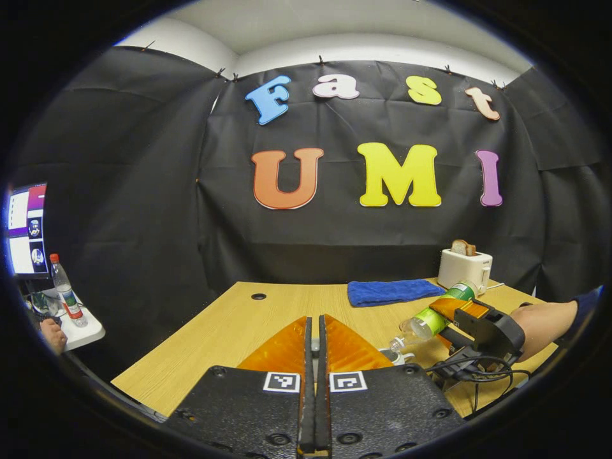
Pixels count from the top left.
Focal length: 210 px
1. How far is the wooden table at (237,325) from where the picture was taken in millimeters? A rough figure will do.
Close to 441 millimeters.
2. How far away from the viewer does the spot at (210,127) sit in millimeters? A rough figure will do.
Maybe 840 millimeters.
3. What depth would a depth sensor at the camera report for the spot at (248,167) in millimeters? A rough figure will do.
Close to 827 millimeters.
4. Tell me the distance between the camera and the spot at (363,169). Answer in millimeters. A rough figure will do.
Its depth is about 738 millimeters.
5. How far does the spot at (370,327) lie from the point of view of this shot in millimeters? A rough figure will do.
Close to 432 millimeters.
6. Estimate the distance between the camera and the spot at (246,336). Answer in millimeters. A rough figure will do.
Roughly 394 millimeters.
